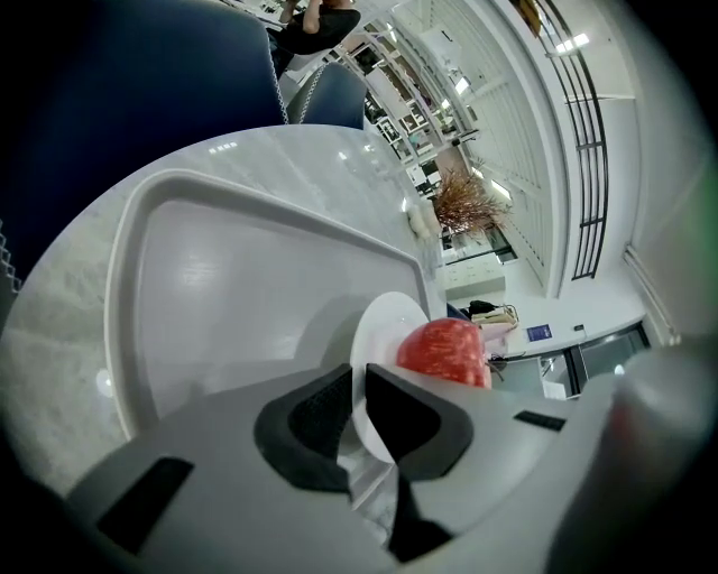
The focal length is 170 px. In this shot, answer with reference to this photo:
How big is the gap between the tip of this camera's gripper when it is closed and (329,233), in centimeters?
11.4

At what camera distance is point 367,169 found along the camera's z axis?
1.092 ft

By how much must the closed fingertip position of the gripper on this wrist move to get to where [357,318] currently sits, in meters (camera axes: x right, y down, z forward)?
(-0.008, -0.018, 0.061)

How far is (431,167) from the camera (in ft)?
13.268

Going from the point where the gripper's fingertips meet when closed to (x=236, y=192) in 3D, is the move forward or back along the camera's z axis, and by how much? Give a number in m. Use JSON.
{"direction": "back", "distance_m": 0.029}

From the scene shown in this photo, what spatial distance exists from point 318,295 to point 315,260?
3.0 centimetres

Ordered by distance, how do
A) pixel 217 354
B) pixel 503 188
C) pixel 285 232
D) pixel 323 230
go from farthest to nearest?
pixel 503 188 → pixel 323 230 → pixel 285 232 → pixel 217 354

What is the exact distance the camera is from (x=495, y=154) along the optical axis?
273.5 centimetres

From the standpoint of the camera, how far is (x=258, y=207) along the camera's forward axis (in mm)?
98

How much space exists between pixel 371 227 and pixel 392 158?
515 millimetres

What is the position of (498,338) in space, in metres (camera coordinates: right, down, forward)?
(2.614, 0.996, 2.534)

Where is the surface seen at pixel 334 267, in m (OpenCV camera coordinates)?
(-0.021, -0.016, 0.158)

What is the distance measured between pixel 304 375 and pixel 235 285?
0.077 meters

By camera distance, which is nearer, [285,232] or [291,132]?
[285,232]

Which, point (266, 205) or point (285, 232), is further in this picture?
point (285, 232)

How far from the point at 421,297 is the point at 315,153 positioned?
30.8cm

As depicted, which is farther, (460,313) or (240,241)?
(460,313)

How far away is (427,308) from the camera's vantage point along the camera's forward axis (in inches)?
12.38

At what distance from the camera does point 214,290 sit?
7.9 cm

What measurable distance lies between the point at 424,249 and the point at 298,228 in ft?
1.611

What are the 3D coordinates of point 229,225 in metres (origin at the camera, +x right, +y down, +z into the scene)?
(-0.080, -0.037, 0.089)

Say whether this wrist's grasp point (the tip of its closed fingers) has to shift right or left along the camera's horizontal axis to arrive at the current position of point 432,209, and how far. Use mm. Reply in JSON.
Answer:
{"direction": "right", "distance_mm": 200}

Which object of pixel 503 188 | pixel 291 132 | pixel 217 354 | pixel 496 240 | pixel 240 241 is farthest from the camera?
pixel 496 240

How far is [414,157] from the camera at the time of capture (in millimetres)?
1878

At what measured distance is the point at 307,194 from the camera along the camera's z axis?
0.173m

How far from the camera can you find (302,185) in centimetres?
16.9

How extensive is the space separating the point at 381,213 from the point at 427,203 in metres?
0.207
